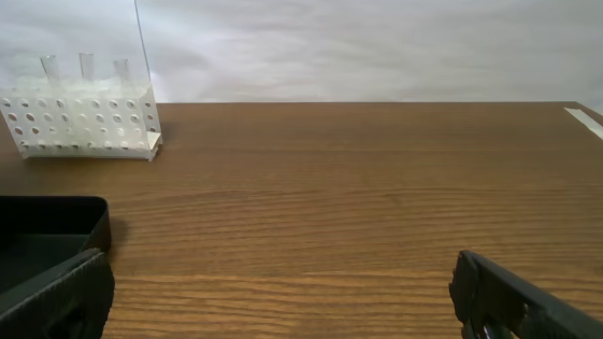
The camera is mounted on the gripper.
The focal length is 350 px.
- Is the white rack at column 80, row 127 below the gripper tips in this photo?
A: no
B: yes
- A
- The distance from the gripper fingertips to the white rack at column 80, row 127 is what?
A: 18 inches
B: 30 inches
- A
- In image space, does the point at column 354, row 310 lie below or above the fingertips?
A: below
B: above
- A
